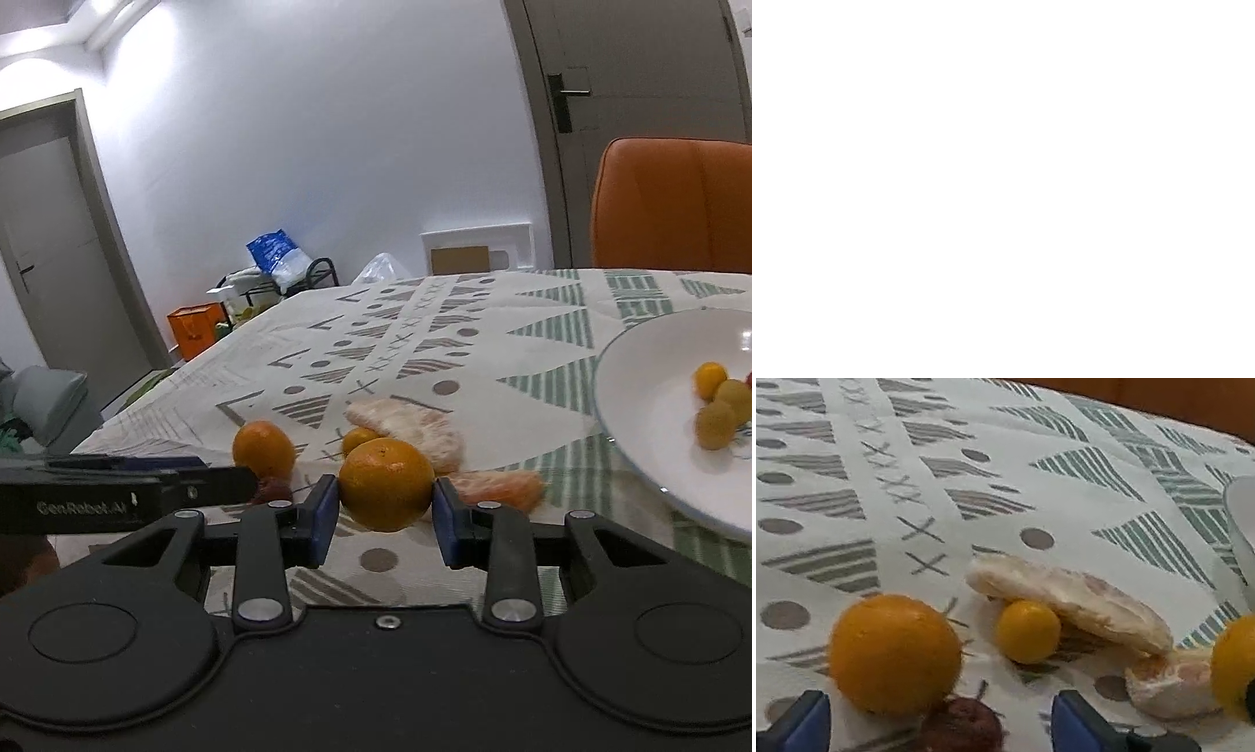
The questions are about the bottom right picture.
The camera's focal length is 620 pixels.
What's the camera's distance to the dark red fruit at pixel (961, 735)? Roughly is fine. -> As far as I can tell, the dark red fruit at pixel (961, 735) is 18 cm from the camera.
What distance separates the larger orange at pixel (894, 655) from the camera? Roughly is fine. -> The larger orange at pixel (894, 655) has a depth from the camera of 18 cm.
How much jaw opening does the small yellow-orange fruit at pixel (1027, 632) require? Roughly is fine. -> The width of the small yellow-orange fruit at pixel (1027, 632) is 3 cm.
